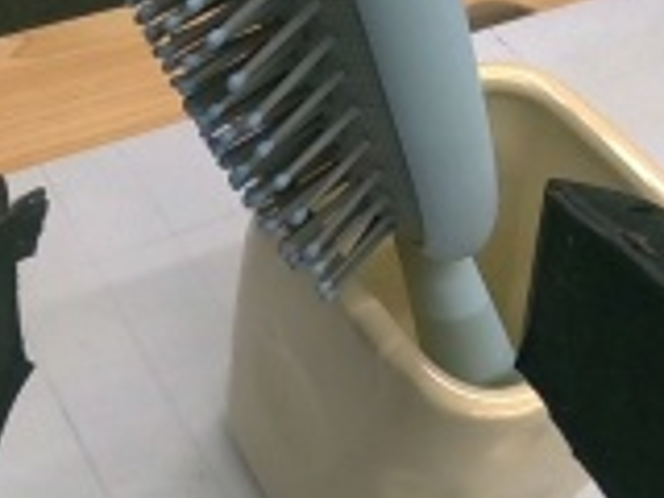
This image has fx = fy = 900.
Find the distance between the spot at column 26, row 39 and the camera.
0.392m
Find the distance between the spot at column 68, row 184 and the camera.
0.317m
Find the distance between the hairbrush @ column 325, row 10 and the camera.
0.122m
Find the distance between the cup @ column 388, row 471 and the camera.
0.179m
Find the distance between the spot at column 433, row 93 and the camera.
0.129m
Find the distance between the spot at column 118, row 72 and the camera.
0.388m
